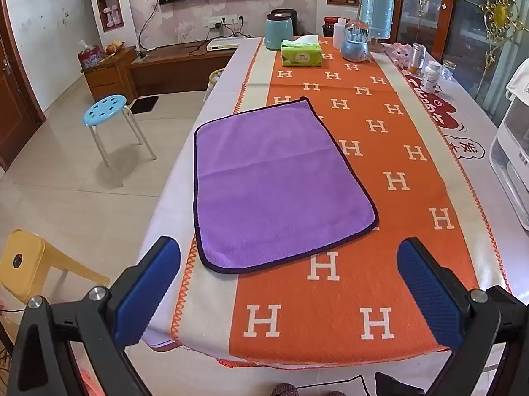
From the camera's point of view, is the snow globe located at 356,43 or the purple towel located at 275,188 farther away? The snow globe
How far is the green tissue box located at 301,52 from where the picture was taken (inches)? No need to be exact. 31 in
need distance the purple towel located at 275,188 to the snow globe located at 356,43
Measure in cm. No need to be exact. 66 cm
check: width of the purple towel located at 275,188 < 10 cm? No
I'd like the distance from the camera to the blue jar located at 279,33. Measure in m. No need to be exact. 0.89 m
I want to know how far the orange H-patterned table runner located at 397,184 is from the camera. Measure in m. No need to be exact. 0.45 m
